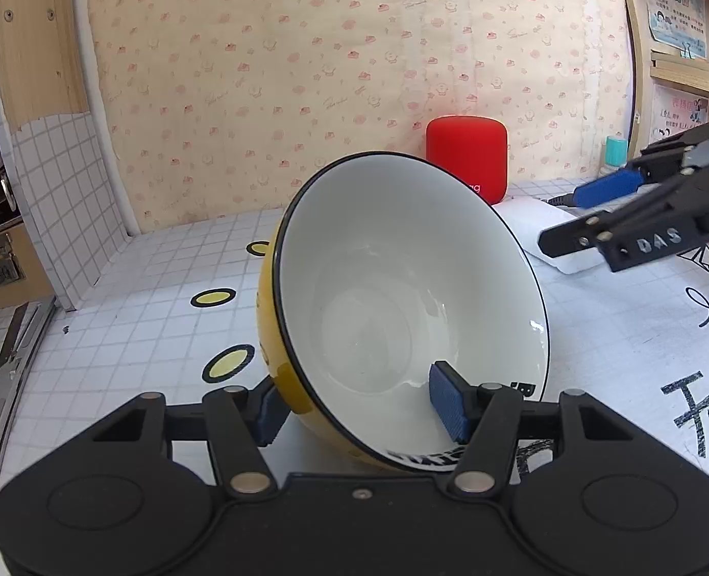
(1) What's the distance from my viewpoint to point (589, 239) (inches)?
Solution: 6.7 inches, roughly.
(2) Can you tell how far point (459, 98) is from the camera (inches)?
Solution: It's 13.1 inches away.
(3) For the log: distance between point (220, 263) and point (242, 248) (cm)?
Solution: It comes to 2.7 centimetres.
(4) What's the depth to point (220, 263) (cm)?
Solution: It's 29.1 centimetres away.
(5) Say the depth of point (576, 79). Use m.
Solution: I'd say 0.318 metres.
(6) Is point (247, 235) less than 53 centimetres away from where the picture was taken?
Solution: yes
